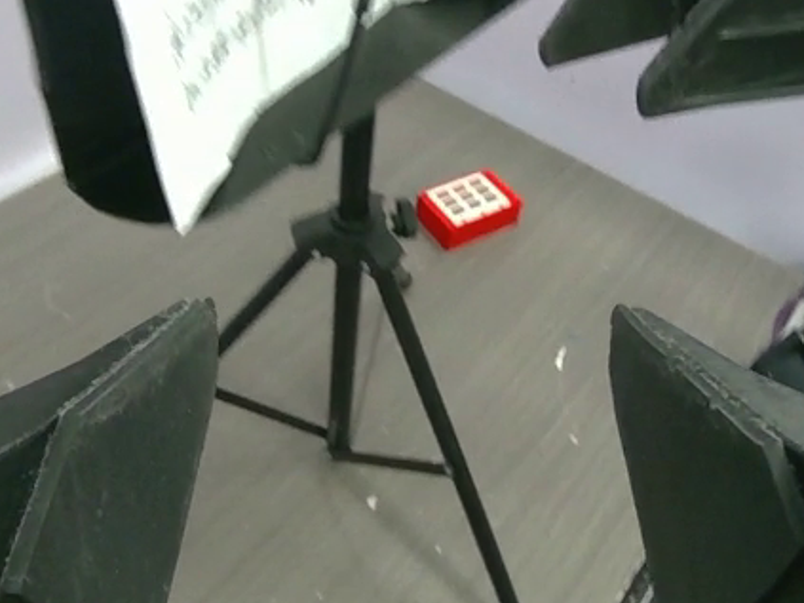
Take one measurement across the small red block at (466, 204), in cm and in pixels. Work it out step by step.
Physical size ≈ 7.2 cm
Edges: (456, 178), (480, 237)
Apparent size = √((480 - 456)² + (237 - 178)²) = 64 px
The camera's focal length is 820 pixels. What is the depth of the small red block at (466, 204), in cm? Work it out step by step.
Depth = focal length · physical size / apparent size = 820 · 7.2 / 64 = 92.2 cm
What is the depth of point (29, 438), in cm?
8.2
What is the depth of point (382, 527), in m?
0.633
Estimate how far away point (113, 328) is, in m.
0.744
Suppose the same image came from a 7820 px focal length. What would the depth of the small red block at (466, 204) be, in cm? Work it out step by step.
Depth = focal length · physical size / apparent size = 7820 · 7.2 / 64 = 879.8 cm
